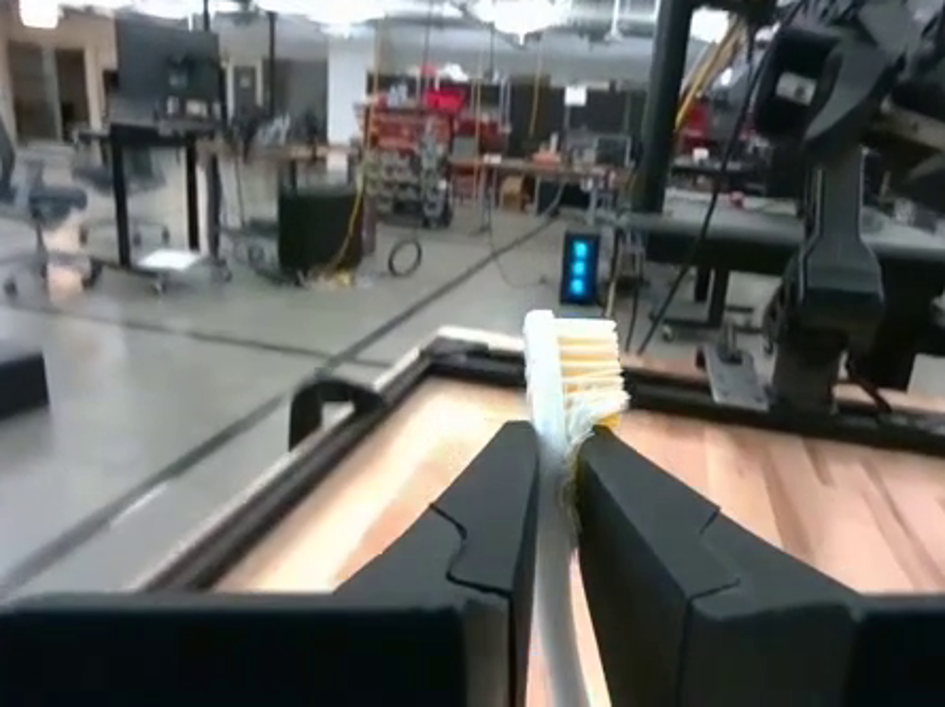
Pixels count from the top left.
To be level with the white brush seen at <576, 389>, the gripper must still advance 0.3 inches.
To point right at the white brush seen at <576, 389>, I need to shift 0.2 inches to the right and 0.3 inches up.
